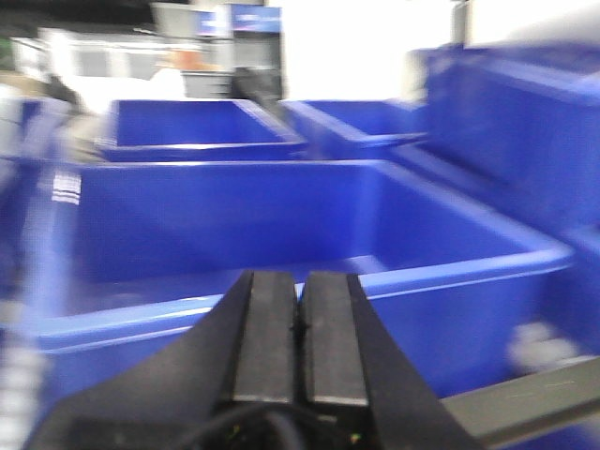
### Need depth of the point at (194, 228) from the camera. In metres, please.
0.650 meters

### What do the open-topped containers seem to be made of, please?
They seem to be made of plastic.

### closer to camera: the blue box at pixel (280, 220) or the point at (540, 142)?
the point at (540, 142)

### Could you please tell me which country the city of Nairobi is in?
Kenya

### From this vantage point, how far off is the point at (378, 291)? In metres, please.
0.368 meters

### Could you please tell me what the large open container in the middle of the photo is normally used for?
Holding or storing items

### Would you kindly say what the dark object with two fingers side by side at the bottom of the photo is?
It is the gripper holding its two fingers together.

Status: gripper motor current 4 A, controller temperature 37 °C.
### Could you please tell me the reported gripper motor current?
4 A

